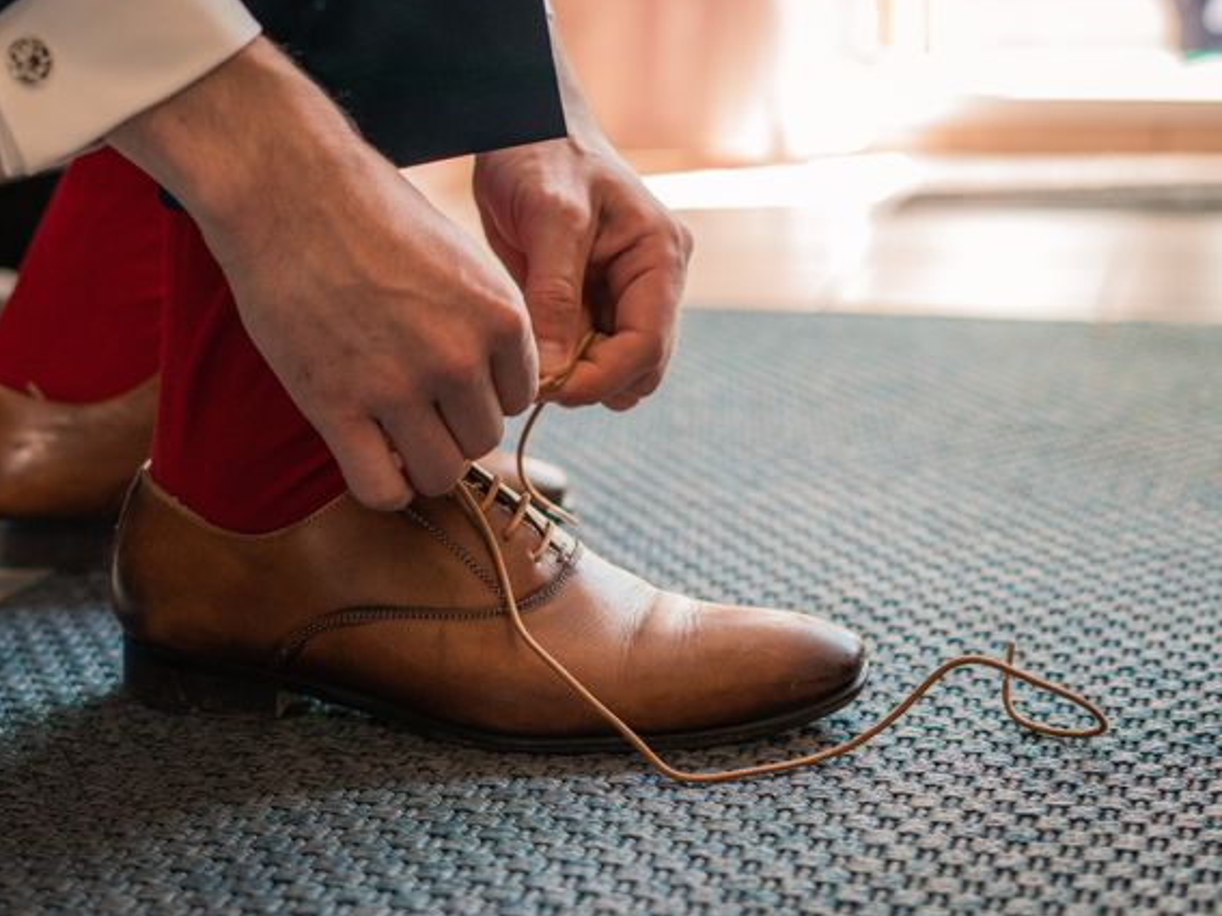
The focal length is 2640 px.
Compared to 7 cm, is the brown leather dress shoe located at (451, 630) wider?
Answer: Yes.
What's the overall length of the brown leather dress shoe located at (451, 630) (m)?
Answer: 0.29 m.
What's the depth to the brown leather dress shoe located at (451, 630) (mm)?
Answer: 1021 mm.
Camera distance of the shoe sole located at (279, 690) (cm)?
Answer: 106 cm.
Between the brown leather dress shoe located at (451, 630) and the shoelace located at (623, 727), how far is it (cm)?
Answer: 8 cm.
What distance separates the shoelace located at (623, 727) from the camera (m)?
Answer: 1.00 m.
